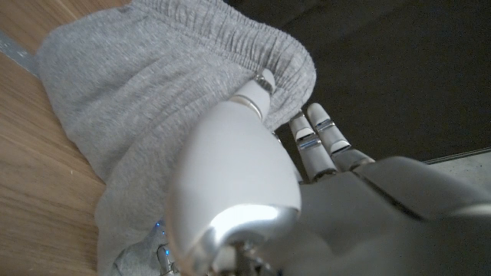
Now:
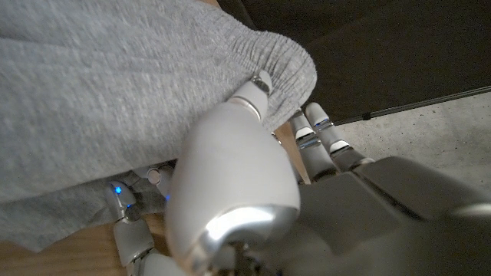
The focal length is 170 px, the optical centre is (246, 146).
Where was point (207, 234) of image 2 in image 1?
moved
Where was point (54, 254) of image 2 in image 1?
out of view
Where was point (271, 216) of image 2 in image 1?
moved
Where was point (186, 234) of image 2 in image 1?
on the gripper
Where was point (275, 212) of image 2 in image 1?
moved
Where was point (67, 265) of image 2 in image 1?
out of view
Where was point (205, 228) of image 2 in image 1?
moved
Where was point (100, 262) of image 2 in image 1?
out of view
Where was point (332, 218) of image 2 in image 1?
on the gripper
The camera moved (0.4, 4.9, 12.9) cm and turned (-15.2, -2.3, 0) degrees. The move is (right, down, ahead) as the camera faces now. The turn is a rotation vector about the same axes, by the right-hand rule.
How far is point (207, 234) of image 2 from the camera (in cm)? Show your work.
In image 1: it moved, so can't triangulate
Depth by eye: about 4.5 cm
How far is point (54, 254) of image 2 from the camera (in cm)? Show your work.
In image 1: out of view, so can't triangulate
Depth by eye: about 12.3 cm
